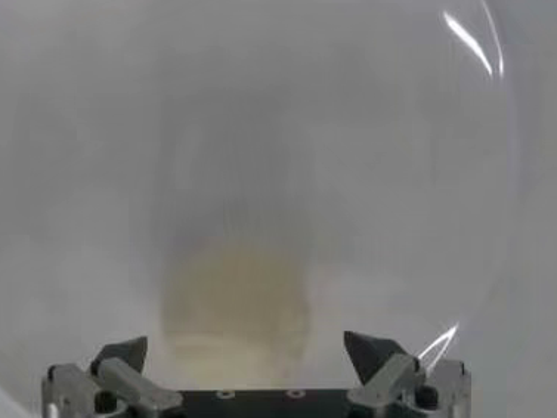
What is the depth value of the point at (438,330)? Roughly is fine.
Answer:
Approx. 11 in
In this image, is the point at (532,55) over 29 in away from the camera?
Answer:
No
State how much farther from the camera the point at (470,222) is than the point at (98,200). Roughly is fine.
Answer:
Approx. 2 in
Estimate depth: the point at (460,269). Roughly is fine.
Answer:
Approx. 11 in
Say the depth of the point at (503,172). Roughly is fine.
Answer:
Approx. 11 in
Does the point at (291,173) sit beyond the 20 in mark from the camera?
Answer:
No
